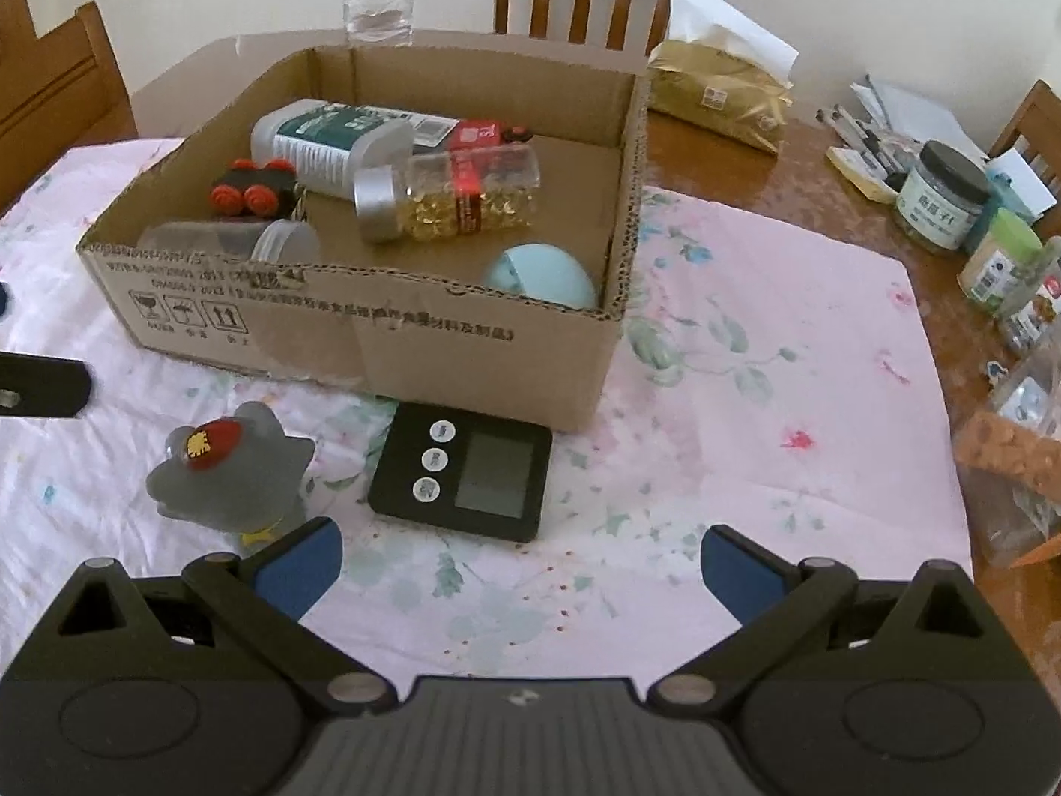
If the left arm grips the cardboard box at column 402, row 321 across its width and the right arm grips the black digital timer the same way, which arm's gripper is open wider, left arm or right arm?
left arm

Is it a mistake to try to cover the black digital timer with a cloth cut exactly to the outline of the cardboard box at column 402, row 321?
no

